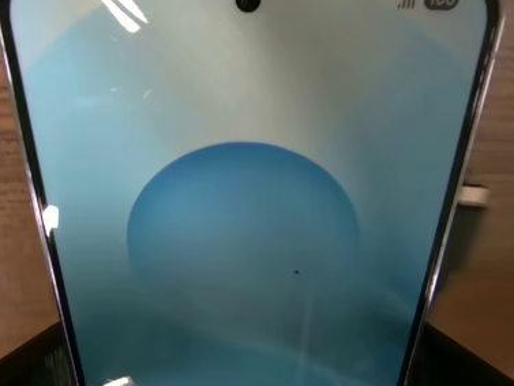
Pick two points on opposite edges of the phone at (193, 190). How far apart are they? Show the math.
True size ≈ 7.0 cm
Edges: (32, 190), (456, 190)
Apparent size = 456 - 32 = 424 px
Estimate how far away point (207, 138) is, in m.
0.068
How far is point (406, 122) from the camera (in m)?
0.066
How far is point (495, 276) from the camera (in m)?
0.160
